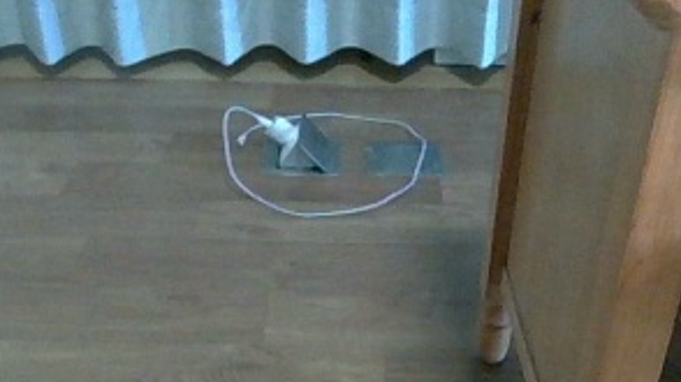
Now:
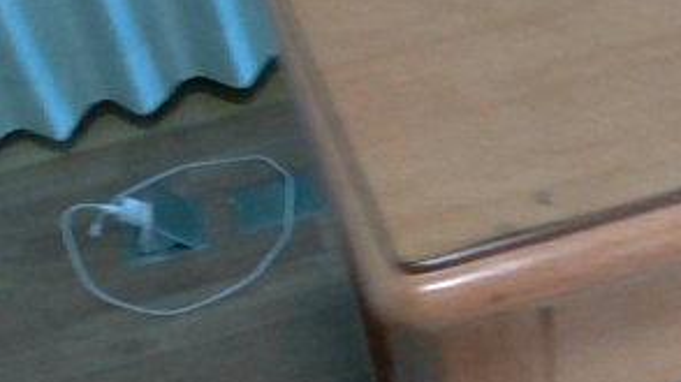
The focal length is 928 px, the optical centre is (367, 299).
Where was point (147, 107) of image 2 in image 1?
[309, 58]
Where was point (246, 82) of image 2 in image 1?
[402, 60]
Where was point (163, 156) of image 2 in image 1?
[311, 102]
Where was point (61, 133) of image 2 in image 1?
[228, 58]
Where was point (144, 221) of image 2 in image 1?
[289, 140]
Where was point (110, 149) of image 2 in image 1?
[264, 86]
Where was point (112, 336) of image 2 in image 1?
[240, 219]
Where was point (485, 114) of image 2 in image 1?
out of view
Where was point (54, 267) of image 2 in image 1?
[198, 157]
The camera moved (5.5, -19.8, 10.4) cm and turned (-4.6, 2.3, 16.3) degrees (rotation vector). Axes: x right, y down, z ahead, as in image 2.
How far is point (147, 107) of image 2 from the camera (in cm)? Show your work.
Match in image 1: (309, 58)
Lens distortion: small
With the camera's turn undone = (309, 58) rotated by (4.6, -2.3, -16.3) degrees = (192, 9)
Disparity in y = 9 - 107 = -98 px
Pixels from centre = 9 - 299 = -290 px
Depth = (focal length · move down - pixels from centre · move ahead) / disparity = (928 · (-19.8) - (-290) · 10.4) / (-98) = (-18374.4 - (-3016)) / (-98) = -15358.4 / (-98) = 156.7 cm
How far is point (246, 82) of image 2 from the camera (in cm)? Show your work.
Match in image 1: (402, 60)
Lens distortion: small
With the camera's turn undone = (402, 60) rotated by (4.6, -2.3, -16.3) degrees = (285, -15)
Disparity in y = -15 - 82 = -97 px
Pixels from centre = -15 - 299 = -314 px
Depth = (focal length · move down - pixels from centre · move ahead) / disparity = (928 · (-19.8) - (-314) · 10.4) / (-97) = (-18374.4 - (-3265.6)) / (-97) = -15108.8 / (-97) = 155.8 cm
